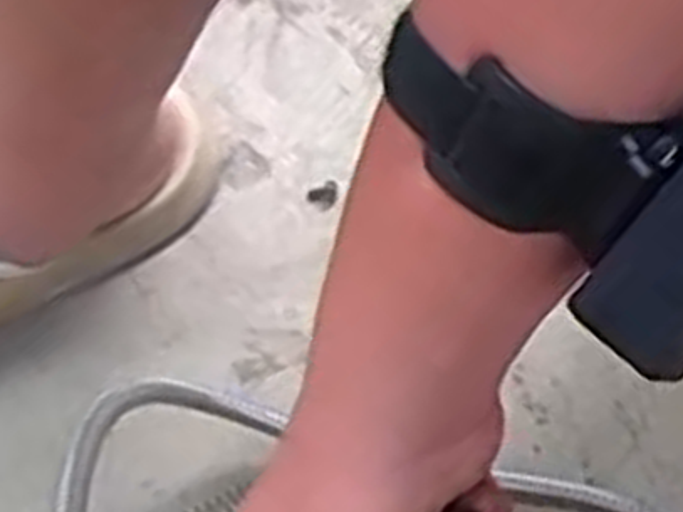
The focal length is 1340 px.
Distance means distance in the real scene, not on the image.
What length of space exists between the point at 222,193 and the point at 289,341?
3.58 inches

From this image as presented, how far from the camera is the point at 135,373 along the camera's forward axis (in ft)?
2.28

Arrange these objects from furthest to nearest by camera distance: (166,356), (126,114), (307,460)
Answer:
(166,356) > (126,114) > (307,460)

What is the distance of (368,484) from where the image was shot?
1.226ft

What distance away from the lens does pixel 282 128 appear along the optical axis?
0.74m

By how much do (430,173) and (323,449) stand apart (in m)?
0.09

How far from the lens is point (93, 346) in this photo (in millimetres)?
696

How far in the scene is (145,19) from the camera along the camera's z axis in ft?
1.61

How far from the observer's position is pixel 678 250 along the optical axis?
1.059ft

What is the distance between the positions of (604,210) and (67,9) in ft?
0.77

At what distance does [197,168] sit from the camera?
711 mm

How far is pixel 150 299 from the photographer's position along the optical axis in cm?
70.5

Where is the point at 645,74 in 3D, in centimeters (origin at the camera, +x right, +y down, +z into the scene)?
(7.5, -4.5, 32.4)

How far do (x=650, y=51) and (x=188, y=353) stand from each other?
0.42 m

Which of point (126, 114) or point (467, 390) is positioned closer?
point (467, 390)

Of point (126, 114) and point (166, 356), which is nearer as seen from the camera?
point (126, 114)

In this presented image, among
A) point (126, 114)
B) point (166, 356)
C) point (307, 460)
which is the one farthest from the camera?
point (166, 356)

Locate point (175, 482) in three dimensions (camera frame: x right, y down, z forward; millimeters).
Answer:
(-82, 112, 665)

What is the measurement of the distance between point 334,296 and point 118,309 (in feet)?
1.17

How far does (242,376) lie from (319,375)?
1.070ft

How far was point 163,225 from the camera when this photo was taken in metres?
0.71

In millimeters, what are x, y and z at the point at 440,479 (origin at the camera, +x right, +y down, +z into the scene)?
(29, 64, 386)

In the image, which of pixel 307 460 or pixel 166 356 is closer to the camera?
pixel 307 460
